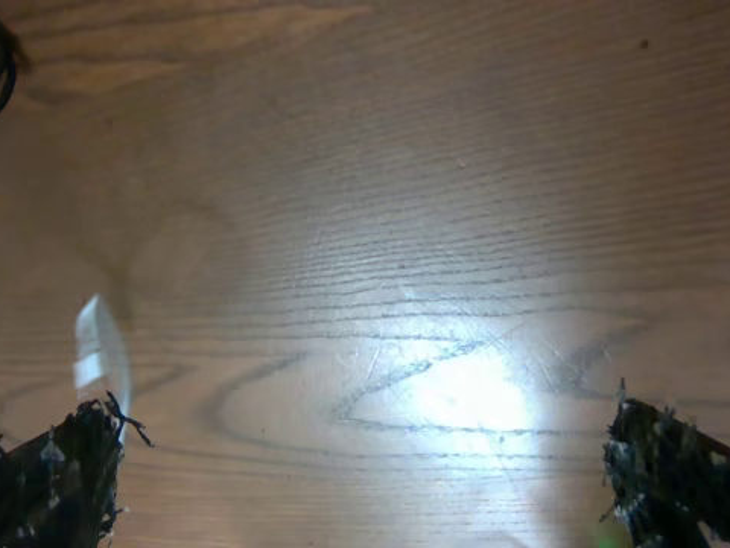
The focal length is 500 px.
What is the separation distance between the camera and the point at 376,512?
344mm

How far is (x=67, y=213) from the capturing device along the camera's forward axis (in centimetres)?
30.7

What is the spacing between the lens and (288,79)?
0.252 metres

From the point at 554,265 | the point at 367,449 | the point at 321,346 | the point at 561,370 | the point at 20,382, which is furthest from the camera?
the point at 20,382

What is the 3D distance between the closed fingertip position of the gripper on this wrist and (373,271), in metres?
0.189

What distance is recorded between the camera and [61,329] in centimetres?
34.3

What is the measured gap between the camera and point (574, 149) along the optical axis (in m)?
0.238

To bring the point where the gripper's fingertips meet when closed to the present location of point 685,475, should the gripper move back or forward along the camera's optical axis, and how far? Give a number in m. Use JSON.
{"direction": "back", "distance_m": 0.020}

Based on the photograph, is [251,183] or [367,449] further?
[367,449]

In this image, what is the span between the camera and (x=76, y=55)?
26.9 cm

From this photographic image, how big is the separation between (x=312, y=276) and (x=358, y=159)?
7.3 centimetres

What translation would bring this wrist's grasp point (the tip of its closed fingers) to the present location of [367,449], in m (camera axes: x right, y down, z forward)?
(0.004, 0.081, 0.231)

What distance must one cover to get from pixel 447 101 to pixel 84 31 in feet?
0.661

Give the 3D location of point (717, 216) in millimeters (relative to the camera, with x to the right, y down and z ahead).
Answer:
(166, -27, 235)

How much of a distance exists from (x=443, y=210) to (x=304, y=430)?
0.175 metres

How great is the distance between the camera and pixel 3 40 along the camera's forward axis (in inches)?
10.69

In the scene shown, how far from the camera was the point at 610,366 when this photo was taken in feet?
0.892

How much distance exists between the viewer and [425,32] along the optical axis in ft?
0.761

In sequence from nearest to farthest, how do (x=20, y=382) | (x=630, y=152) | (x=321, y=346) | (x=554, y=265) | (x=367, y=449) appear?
(x=630, y=152) < (x=554, y=265) < (x=321, y=346) < (x=367, y=449) < (x=20, y=382)

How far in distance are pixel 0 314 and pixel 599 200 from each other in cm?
40.0

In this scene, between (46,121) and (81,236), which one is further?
(81,236)

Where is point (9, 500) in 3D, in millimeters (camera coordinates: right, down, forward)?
(-49, 31, 66)

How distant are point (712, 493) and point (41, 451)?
99 millimetres

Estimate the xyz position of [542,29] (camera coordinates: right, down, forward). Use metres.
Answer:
(0.080, -0.110, 0.222)

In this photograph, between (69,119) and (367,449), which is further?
(367,449)

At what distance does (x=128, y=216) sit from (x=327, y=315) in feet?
0.451

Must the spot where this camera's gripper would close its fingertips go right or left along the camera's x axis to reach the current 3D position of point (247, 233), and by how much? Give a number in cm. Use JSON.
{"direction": "left", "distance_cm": 6.6}
